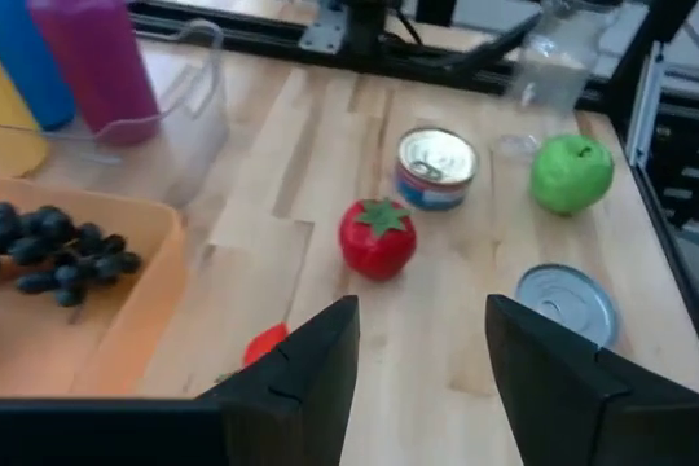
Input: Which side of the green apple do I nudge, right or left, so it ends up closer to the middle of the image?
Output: right
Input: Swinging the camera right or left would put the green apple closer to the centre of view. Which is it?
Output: right
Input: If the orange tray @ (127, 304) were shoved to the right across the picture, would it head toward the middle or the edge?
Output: the middle
